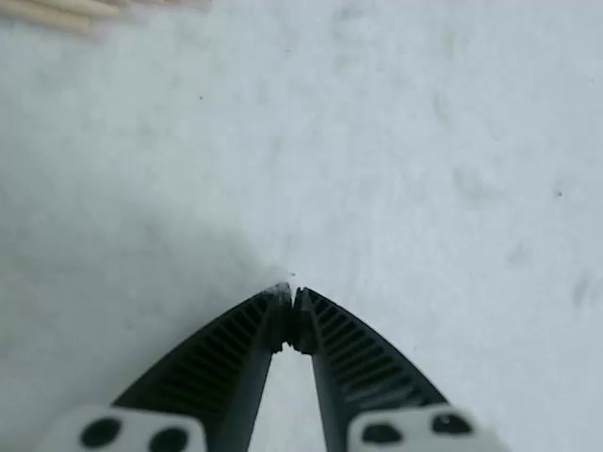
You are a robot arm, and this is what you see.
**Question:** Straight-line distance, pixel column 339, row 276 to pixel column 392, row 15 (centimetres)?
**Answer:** 9.9

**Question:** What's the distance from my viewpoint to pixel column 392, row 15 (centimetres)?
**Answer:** 15.9

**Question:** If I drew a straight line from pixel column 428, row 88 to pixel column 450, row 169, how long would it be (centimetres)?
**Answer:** 3.3

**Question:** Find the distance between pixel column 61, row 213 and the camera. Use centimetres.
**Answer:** 12.7

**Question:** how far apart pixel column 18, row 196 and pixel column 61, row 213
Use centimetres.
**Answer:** 1.2

